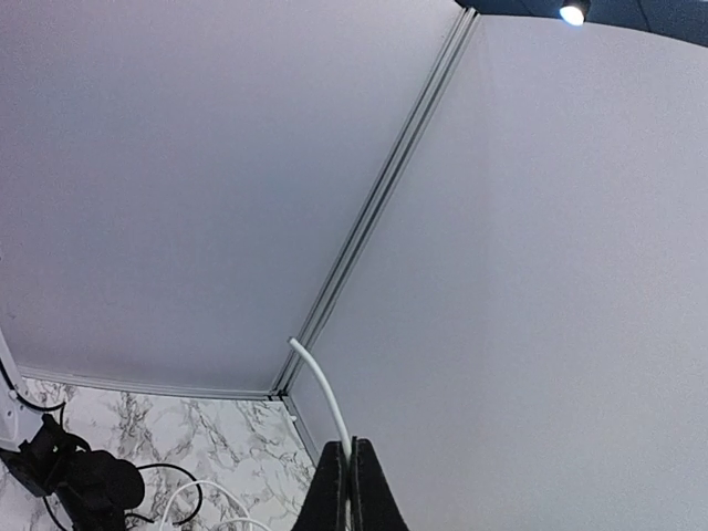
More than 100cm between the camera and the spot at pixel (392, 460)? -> No.
